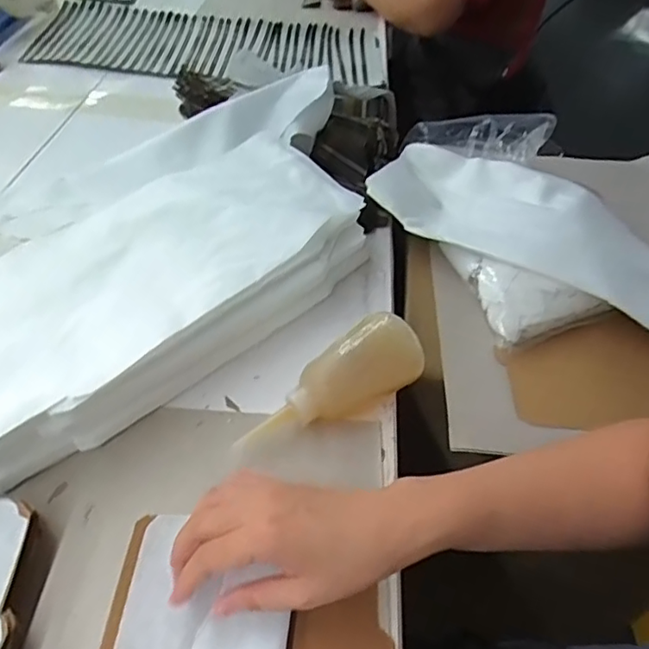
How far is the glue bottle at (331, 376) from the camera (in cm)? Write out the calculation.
Endpoints: (234, 448), (416, 334)
Real span ~ 18.4 cm
Span in the image = sqrt((416 - 234)**2 + (448 - 334)**2) = 215 px
Focal length ~ 590 px
Distance from the camera = focal length * real span / span in the image = 590 * 18.4 / 215 = 50.5 cm
